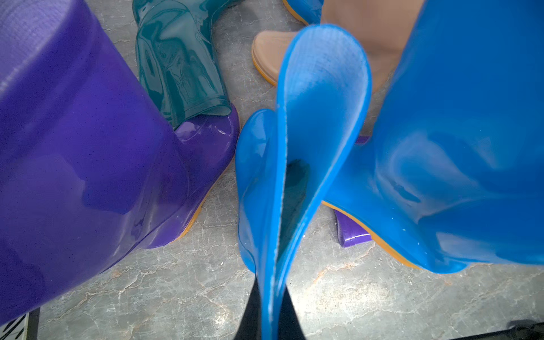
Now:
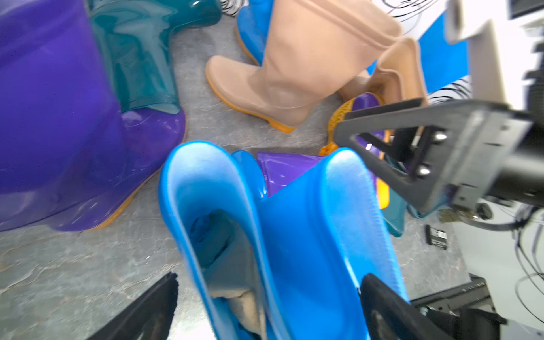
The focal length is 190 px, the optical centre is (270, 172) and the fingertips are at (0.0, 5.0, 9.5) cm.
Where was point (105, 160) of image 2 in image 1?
[173, 177]
